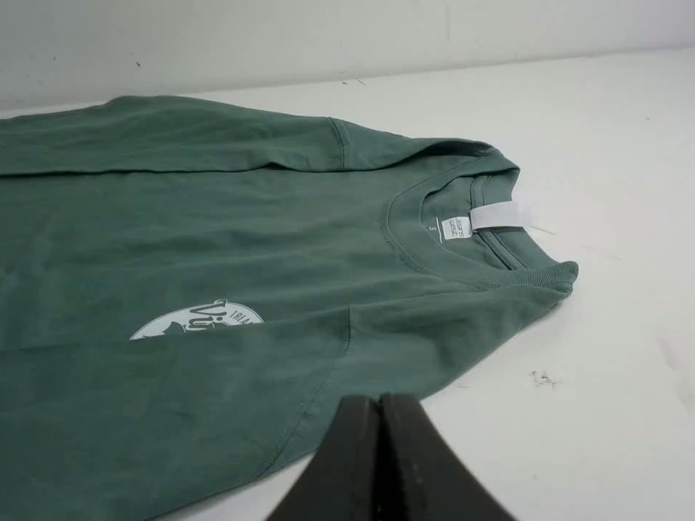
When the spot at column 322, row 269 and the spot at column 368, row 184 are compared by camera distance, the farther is the spot at column 368, row 184.
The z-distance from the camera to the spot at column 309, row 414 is 0.294 metres.
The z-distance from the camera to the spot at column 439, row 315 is 0.337 metres.
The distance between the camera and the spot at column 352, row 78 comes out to 0.743 metres.
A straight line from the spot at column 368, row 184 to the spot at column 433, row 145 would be 0.071 metres long.
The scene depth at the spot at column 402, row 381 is 0.313 metres.
